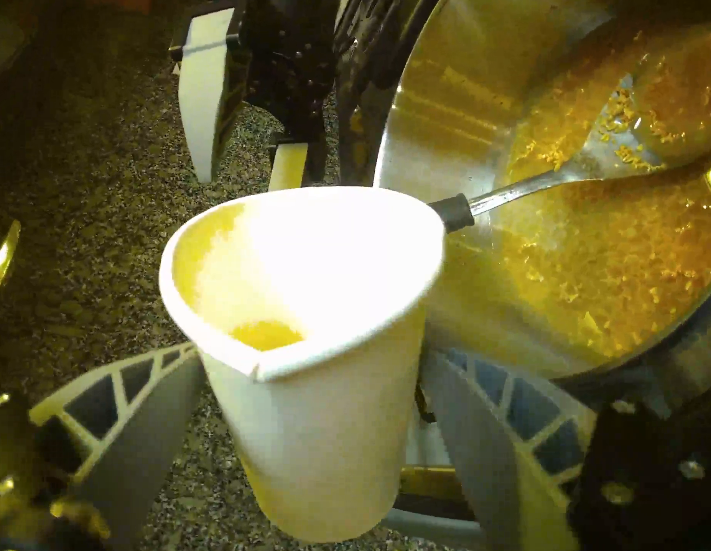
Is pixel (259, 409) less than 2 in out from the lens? no
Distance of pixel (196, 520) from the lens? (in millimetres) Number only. 377
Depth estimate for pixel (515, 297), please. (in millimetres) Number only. 220
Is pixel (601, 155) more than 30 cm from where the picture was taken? no
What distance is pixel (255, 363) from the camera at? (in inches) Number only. 2.8
